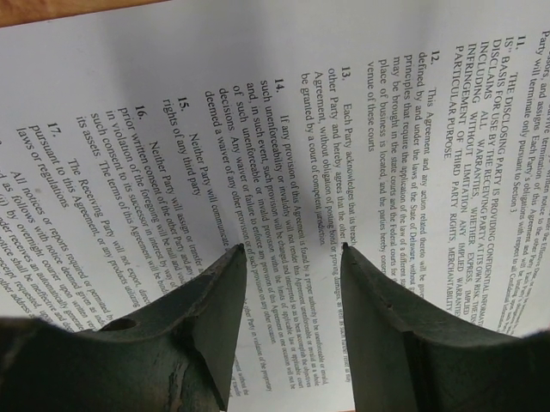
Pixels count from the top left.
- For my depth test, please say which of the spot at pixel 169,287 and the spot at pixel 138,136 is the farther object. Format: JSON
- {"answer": "spot at pixel 169,287"}
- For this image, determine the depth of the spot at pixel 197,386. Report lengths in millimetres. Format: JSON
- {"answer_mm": 74}
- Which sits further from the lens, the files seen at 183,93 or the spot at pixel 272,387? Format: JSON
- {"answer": "spot at pixel 272,387"}
